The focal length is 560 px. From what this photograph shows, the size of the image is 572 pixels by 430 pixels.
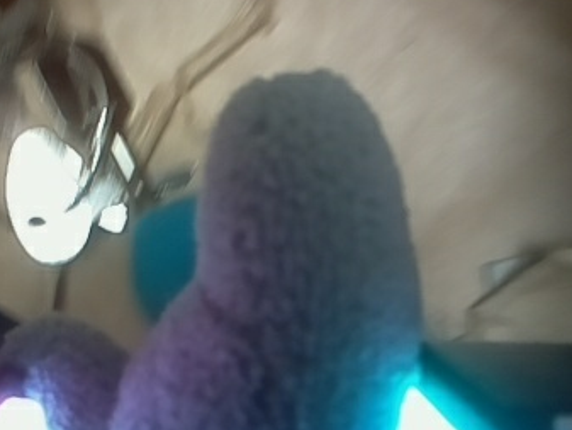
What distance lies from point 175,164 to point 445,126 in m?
0.08

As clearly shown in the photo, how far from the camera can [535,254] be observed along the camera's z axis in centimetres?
16.9

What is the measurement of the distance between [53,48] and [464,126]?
11.8 cm

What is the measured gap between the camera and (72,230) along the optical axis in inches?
6.25

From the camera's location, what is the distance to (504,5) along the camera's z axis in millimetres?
157

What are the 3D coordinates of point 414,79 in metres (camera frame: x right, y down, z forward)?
(0.036, -0.038, 0.163)

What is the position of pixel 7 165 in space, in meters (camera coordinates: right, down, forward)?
(-0.082, -0.014, 0.155)

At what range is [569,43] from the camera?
15.8 cm

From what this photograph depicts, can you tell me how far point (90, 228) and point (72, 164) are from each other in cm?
2.0

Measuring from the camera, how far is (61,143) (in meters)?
0.15

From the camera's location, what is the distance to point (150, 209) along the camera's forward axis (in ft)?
0.53

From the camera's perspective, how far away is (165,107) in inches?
6.21

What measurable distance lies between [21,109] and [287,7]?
82mm

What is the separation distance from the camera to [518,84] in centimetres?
16.3

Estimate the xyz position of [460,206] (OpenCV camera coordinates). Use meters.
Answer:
(0.049, -0.002, 0.168)

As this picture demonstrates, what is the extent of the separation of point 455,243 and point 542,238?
24 millimetres

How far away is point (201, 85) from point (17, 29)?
55 mm

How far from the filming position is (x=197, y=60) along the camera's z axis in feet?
0.52
